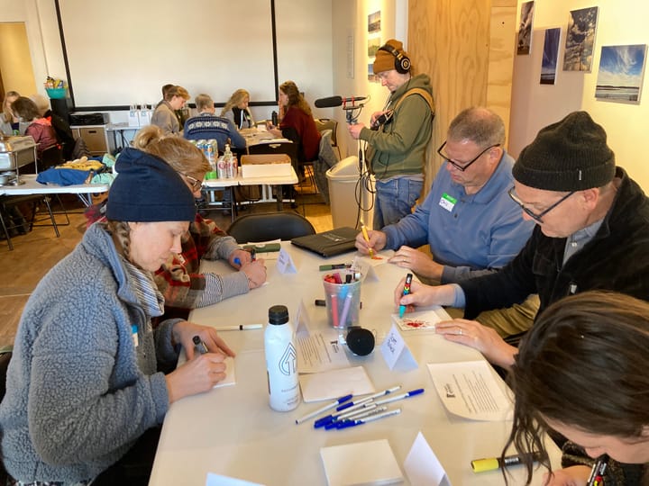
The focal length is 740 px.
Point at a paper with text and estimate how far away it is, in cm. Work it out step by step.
Pixel: (470, 390)
Edge pixels: (428, 364), (510, 414)
Size in the image = √((510 − 428)² + (414 − 364)²) = 96 px
Physical size ≈ 20.7 cm
Distance from the camera = focal length × physical size ÷ size in the image = 740 × 20.7 ÷ 96 = 159.6 cm
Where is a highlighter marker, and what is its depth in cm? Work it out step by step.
Pixel: (502, 463)
Edge pixels: (471, 467), (541, 454)
Size in the image = √((541 − 471)² + (467 − 454)²) = 71 px
Physical size ≈ 13.1 cm
Distance from the camera = focal length × physical size ÷ size in the image = 740 × 13.1 ÷ 71 = 136.5 cm
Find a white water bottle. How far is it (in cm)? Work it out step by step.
Pixel: (281, 360)
Edge pixels: (277, 305), (285, 410)
Size in the image = √((285 − 277)² + (410 − 305)²) = 105 px
Physical size ≈ 21.3 cm
Distance from the camera = focal length × physical size ÷ size in the image = 740 × 21.3 ÷ 105 = 150.1 cm
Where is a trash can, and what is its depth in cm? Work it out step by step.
Pixel: (344, 192)
Edge pixels: (343, 225), (344, 158)
Size in the image = √((344 − 343)² + (225 − 158)²) = 67 px
Physical size ≈ 41.1 cm
Distance from the camera = focal length × physical size ÷ size in the image = 740 × 41.1 ÷ 67 = 453.9 cm
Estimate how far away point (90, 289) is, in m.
1.501
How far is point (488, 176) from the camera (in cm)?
241.2
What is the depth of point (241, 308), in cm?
204.3
